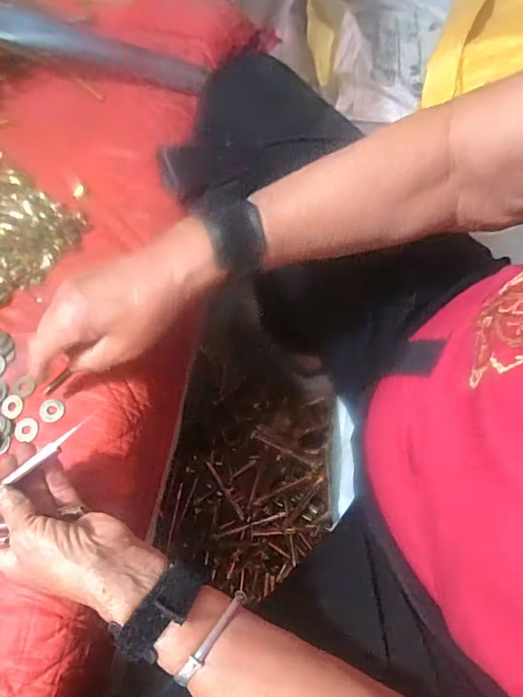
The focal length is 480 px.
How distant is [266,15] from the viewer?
121.8 cm

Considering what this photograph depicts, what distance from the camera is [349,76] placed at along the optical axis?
4.046 ft

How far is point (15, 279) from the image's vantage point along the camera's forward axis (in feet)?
1.563

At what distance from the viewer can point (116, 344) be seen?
35.2 centimetres

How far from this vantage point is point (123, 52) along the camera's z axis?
0.567 meters

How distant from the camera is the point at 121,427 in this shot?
0.404m

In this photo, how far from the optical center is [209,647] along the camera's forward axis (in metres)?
0.250

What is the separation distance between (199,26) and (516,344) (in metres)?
0.560

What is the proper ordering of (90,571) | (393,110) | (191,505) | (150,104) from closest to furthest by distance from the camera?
(90,571), (150,104), (191,505), (393,110)

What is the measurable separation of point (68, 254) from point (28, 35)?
227 millimetres

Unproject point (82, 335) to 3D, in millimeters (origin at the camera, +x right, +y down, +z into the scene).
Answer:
(-131, -2, 346)

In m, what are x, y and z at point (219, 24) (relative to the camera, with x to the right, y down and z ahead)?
(-0.059, -0.346, 0.665)

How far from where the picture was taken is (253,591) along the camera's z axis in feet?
2.091

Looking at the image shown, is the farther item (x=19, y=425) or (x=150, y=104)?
(x=150, y=104)

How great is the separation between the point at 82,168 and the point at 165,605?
1.502 feet

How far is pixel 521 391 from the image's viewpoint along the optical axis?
0.262m

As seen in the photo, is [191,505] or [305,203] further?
[191,505]

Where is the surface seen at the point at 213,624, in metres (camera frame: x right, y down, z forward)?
(-0.030, 0.171, 0.260)

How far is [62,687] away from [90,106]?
23.09 inches

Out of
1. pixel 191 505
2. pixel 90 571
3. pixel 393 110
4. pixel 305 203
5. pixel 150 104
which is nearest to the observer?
pixel 90 571

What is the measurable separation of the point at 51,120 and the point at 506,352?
538 mm

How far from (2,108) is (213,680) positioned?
636 millimetres

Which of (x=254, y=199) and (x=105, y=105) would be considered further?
(x=105, y=105)
